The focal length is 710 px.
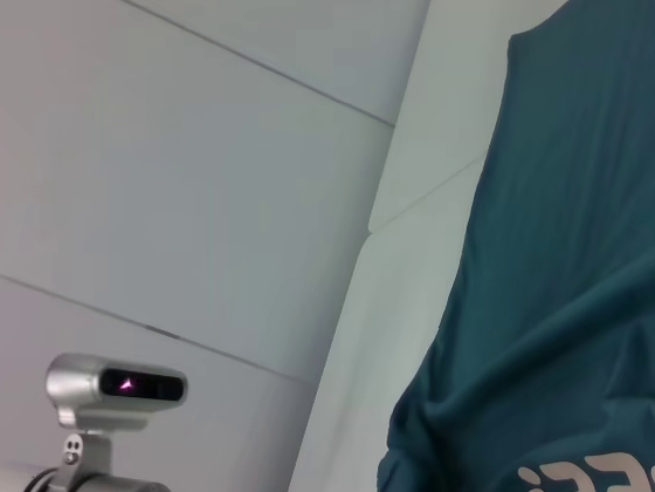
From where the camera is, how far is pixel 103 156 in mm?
928

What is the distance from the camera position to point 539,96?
587 millimetres

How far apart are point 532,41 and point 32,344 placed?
25.86 inches

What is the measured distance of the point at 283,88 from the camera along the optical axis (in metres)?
1.025

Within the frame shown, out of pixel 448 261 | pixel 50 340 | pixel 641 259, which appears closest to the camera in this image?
pixel 641 259

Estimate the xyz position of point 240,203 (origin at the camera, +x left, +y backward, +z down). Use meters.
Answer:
(0.120, -0.974, -0.059)

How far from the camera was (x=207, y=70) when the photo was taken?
99.2cm

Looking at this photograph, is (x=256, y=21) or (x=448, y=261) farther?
(x=256, y=21)

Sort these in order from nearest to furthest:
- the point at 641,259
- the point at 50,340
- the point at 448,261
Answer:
the point at 641,259
the point at 448,261
the point at 50,340

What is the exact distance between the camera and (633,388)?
1.170ft

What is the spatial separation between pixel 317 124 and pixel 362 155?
0.260 feet

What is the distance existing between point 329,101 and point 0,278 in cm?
50.1

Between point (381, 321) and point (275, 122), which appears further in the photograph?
point (275, 122)

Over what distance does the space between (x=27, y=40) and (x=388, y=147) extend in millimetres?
509

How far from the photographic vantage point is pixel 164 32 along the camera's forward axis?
0.982m

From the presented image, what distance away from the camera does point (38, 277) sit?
0.879m

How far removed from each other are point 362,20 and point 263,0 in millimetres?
153

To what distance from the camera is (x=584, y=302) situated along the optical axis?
0.382 meters

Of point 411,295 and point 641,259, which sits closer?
point 641,259

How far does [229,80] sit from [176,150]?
5.16 inches

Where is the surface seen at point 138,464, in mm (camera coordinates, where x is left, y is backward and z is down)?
(229, -875, 265)

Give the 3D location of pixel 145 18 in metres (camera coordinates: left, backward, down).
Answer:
(0.248, -0.977, -0.311)

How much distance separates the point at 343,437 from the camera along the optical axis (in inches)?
29.99
